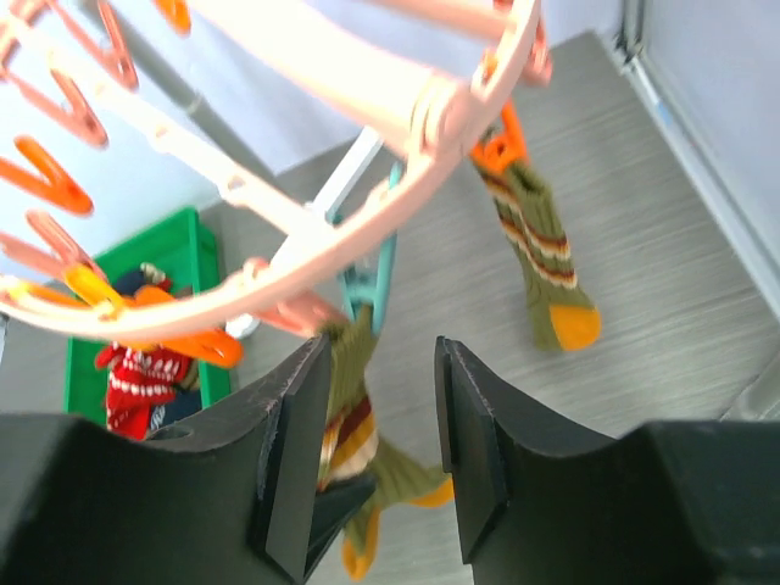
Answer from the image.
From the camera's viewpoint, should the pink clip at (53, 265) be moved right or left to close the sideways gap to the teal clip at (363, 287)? Right.
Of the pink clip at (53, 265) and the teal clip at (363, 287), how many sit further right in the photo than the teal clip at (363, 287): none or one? None.
